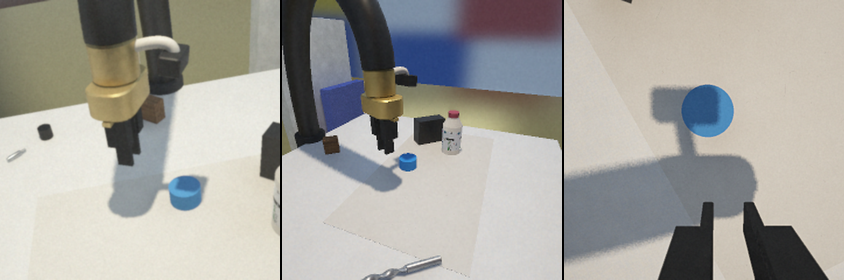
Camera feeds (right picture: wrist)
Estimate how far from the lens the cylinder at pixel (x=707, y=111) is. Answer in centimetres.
Estimated at 17.6 cm.

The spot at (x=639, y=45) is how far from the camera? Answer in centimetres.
The spot at (x=639, y=45) sits about 19.6 cm away.

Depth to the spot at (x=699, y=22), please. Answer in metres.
The spot at (x=699, y=22) sits about 0.192 m away.

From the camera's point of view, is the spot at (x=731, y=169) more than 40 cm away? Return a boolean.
false

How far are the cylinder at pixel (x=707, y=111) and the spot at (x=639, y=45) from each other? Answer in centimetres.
Just about 9.3 cm.

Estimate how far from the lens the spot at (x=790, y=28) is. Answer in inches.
It's about 7.5 in away.

